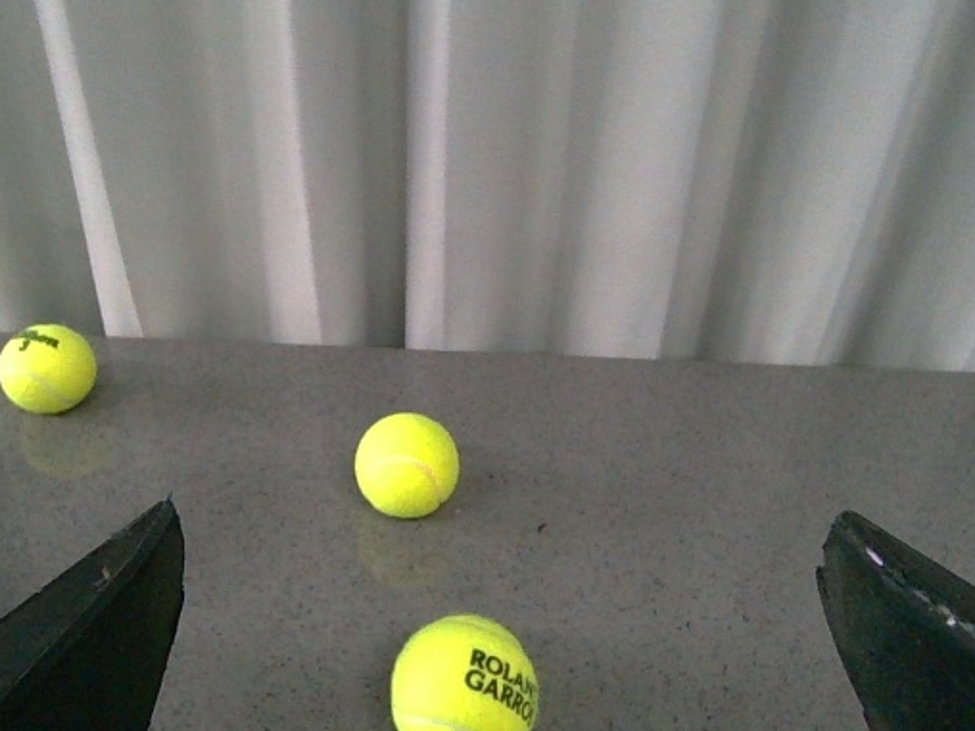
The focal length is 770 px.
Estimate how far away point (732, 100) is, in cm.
61.3
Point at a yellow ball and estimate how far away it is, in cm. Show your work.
Pixel: (467, 693)
Opposite edges: (392, 694), (538, 694)
Size in the image = 538 - 392 = 146 px
Physical size ~ 6.5 cm
Depth = focal length * physical size / size in the image = 770 * 6.5 / 146 = 34.3 cm
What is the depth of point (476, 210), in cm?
64.3
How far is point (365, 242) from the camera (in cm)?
68.7
